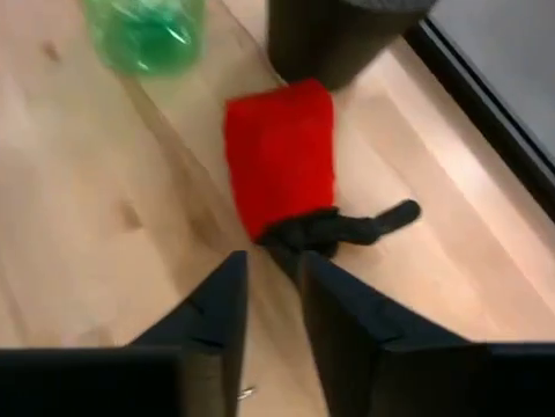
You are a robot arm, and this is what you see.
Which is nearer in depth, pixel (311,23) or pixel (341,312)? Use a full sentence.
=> Between pixel (311,23) and pixel (341,312), the one more in the foreground is pixel (341,312).
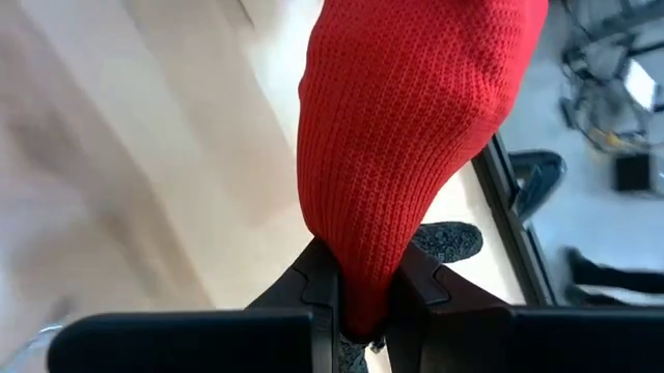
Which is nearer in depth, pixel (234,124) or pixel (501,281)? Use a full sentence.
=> Between pixel (234,124) and pixel (501,281), the one more in the foreground is pixel (234,124).
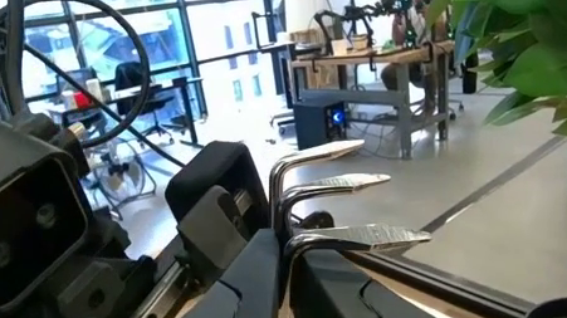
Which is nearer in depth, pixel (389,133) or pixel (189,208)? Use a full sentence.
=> Between pixel (389,133) and pixel (189,208), the one more in the foreground is pixel (189,208).
